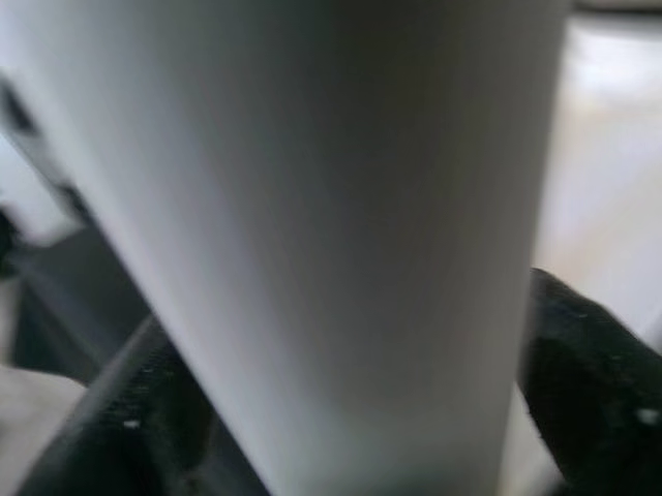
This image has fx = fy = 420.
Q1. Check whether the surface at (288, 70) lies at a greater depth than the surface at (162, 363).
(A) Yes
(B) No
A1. (B) No

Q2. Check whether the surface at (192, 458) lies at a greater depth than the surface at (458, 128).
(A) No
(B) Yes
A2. (B) Yes

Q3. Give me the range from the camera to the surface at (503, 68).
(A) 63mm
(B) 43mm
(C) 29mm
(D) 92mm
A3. (B) 43mm

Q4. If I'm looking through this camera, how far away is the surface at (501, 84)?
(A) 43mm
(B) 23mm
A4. (A) 43mm

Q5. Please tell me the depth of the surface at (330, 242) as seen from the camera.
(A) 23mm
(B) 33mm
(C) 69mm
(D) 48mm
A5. (D) 48mm

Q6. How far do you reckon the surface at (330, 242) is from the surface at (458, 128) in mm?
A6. 18mm

